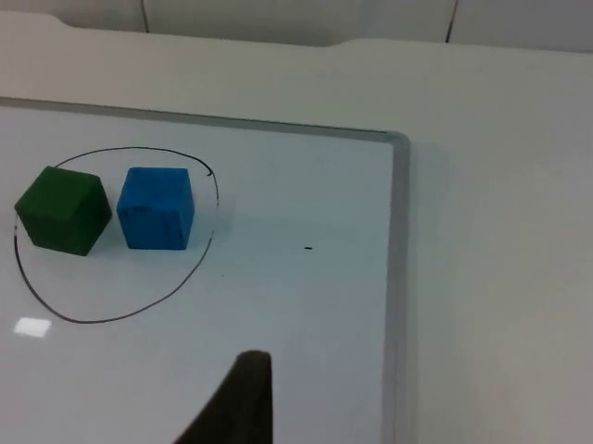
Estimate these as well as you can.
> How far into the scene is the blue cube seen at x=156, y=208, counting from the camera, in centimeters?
45
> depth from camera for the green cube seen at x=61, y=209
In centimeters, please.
45
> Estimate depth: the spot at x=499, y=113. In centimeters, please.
63
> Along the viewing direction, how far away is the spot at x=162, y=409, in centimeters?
39
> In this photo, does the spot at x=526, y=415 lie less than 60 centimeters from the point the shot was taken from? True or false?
true
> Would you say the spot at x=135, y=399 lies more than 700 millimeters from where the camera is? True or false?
false
